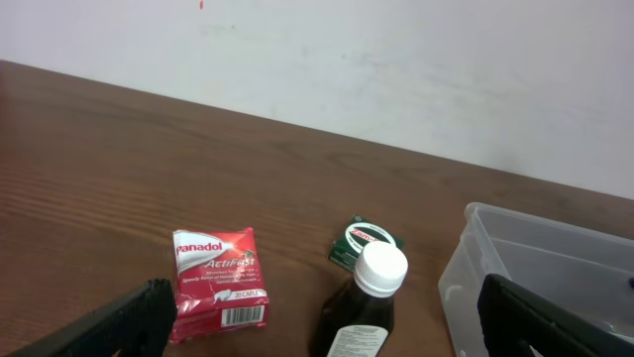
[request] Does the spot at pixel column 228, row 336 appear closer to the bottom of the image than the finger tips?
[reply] Yes
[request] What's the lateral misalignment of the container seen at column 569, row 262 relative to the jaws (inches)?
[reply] Right: 10 in
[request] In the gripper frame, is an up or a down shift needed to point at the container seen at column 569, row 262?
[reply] Down
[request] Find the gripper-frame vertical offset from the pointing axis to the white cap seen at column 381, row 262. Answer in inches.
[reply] Down: 2 in
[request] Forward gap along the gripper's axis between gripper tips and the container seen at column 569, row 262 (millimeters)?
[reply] 183 mm
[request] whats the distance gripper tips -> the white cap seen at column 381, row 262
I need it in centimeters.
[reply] 11 cm
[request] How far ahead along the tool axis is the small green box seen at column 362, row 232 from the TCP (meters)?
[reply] 0.22 m
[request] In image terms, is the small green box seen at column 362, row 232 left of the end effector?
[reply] No
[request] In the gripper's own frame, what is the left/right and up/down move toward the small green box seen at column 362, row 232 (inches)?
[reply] Right: 2 in, down: 5 in
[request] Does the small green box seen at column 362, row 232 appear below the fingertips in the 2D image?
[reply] No
